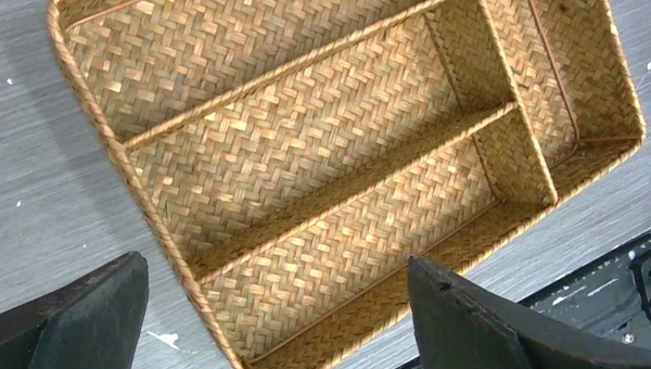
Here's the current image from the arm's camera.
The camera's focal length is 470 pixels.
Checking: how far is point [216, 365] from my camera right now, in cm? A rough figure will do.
32cm
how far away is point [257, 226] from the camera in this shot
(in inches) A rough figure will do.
13in
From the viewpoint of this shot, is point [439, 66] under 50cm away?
yep
